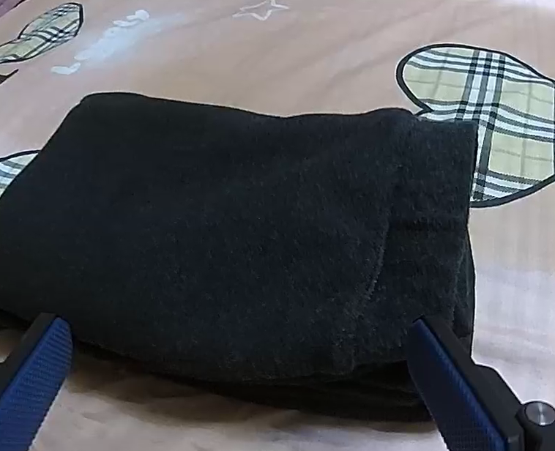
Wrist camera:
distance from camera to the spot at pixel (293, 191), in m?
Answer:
Somewhere near 0.180 m.
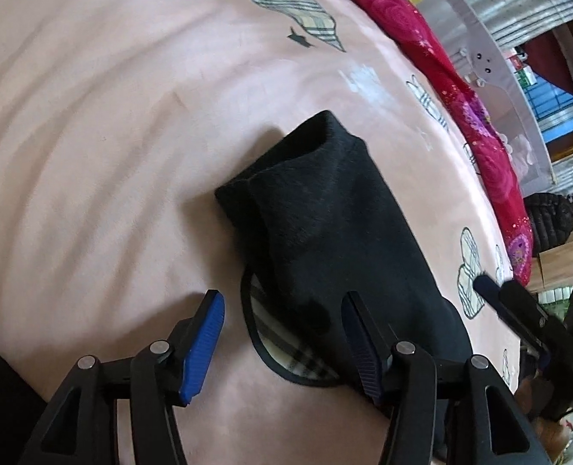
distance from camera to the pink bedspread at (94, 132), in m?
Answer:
Somewhere near 0.108 m.
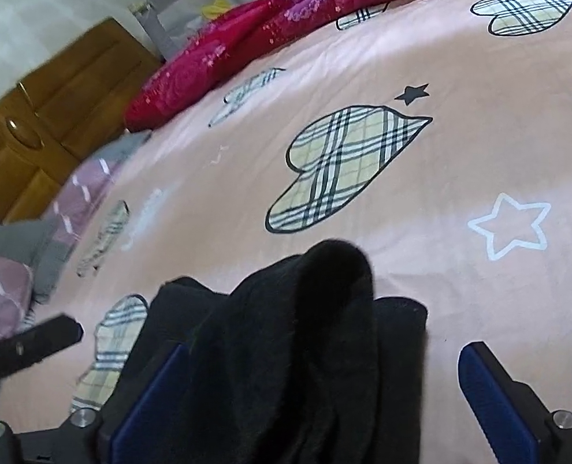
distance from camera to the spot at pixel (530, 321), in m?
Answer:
Somewhere near 0.166 m.
